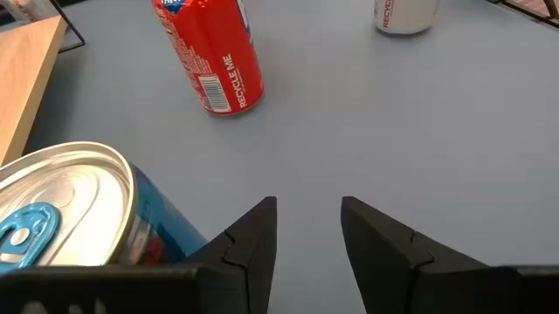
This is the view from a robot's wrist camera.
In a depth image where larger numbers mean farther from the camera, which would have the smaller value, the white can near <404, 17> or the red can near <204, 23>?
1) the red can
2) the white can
1
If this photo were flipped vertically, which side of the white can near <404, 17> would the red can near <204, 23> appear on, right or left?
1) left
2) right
1
